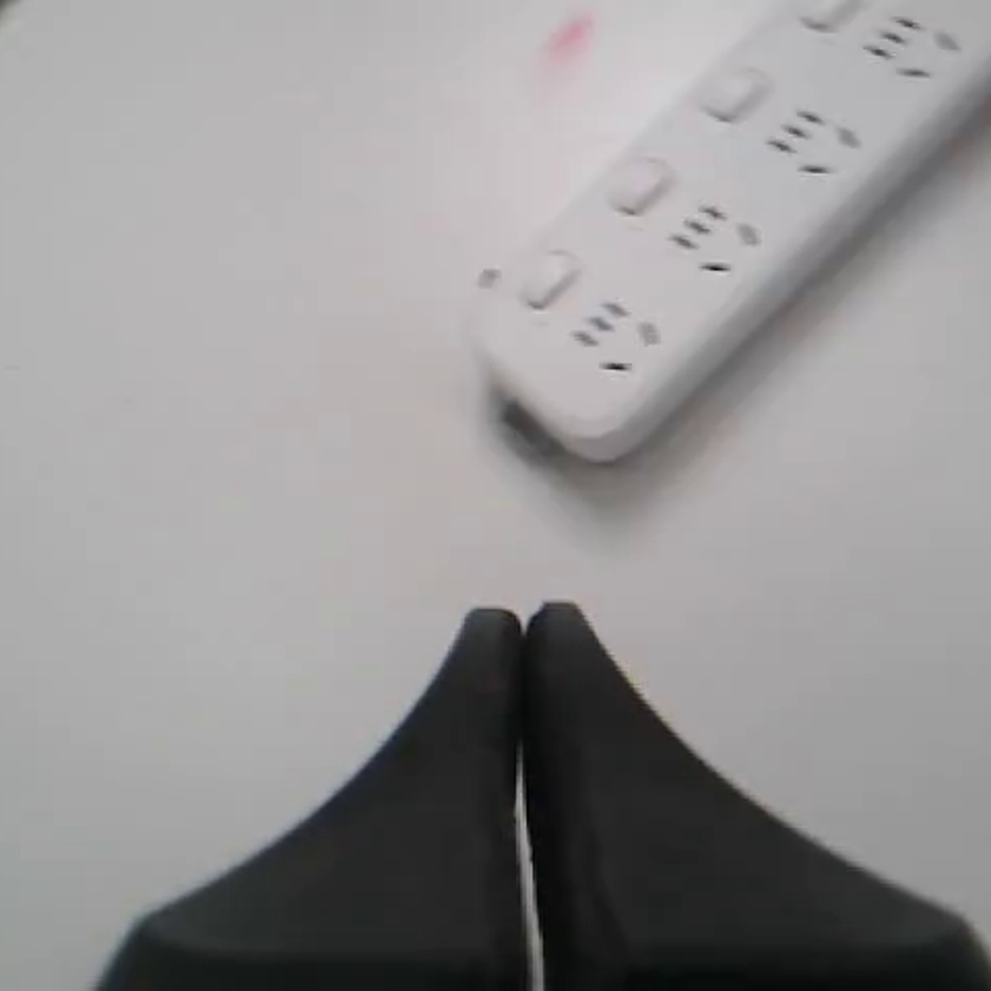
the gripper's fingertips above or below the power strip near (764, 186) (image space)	below
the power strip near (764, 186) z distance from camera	12 inches
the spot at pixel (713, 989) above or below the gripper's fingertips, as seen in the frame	below
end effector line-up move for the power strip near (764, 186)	right 3 inches, then up 2 inches
